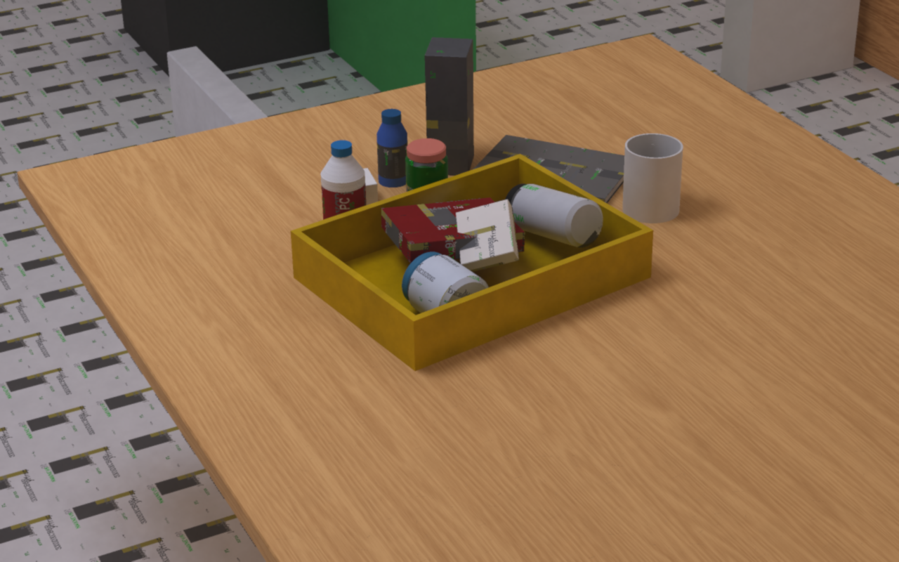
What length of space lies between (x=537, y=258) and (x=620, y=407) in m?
0.384

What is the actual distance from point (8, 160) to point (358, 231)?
6.965 feet

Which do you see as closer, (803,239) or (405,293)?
(405,293)

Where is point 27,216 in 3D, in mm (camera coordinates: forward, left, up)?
(4104, 985, 152)

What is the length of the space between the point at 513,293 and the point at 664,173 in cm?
37.8

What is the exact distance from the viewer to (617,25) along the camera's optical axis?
5.072 m

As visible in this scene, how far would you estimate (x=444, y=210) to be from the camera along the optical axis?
97.31 inches

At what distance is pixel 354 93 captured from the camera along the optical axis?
4682mm

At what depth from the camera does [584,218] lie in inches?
95.56

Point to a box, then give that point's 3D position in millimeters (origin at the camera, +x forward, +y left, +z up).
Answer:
[488, 235], at (2374, -53, 61)

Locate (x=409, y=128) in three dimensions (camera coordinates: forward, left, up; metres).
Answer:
(2.885, 0.065, 0.251)

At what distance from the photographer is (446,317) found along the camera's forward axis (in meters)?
2.246

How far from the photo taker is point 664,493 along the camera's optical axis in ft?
6.632

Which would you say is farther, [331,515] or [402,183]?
[402,183]

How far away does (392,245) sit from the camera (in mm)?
2534

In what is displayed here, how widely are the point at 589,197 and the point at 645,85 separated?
580 millimetres

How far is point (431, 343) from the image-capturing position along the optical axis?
88.55 inches

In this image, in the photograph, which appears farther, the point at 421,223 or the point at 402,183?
the point at 402,183
